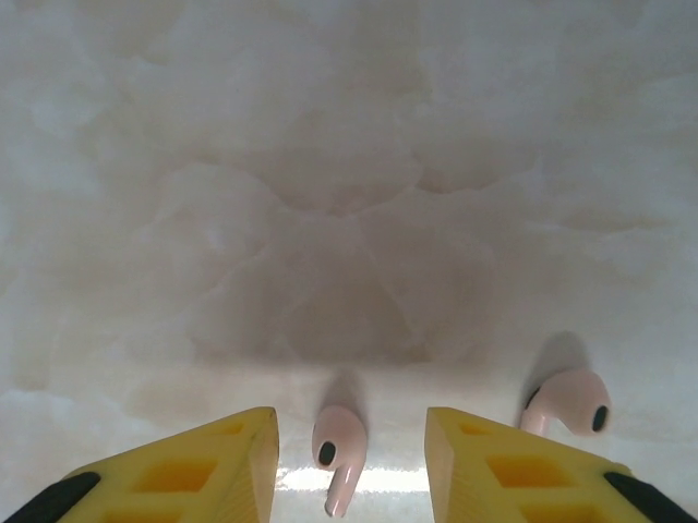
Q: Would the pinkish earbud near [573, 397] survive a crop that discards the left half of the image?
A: yes
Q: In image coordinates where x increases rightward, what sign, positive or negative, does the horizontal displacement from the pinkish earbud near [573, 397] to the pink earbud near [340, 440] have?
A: negative
